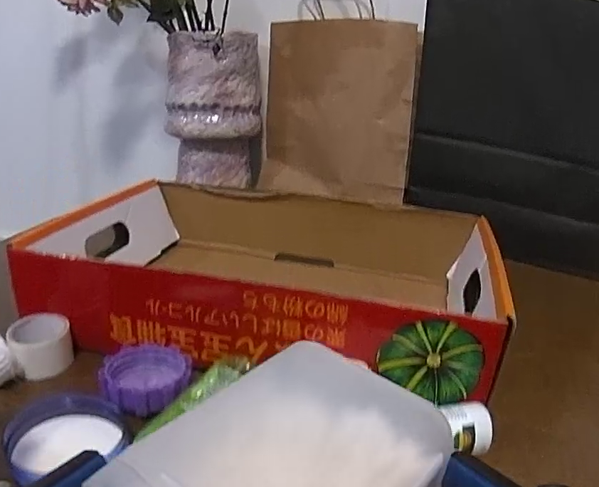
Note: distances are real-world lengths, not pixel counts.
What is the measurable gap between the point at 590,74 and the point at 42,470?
24.74 inches

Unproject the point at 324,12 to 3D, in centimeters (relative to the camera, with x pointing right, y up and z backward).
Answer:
(3.8, 33.7, -71.5)

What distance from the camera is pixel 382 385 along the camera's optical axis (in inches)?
5.41

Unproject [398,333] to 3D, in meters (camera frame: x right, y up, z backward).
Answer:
(0.054, -0.048, -0.280)

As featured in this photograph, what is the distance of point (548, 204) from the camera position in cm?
57.2

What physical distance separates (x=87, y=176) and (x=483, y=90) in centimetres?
71.3

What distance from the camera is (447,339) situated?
10.81 inches

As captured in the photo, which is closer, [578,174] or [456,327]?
[456,327]

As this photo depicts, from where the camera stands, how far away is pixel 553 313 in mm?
462

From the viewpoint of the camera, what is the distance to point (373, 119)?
0.667m

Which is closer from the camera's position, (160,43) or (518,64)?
(518,64)

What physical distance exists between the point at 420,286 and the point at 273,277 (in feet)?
0.458

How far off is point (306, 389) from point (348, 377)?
0.012 m

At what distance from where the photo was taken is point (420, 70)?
0.593m

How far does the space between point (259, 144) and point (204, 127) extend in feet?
0.379

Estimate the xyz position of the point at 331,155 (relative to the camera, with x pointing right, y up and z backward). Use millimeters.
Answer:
(43, 117, -696)

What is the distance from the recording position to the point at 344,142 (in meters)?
0.685

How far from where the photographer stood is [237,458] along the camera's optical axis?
111mm

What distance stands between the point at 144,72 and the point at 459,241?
0.618m

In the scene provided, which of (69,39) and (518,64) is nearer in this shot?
(518,64)

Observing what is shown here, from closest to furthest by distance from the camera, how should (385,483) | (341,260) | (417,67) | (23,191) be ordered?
(385,483) → (341,260) → (417,67) → (23,191)

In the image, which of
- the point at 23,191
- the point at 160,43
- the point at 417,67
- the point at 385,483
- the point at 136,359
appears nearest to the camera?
the point at 385,483

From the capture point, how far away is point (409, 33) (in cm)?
64.0
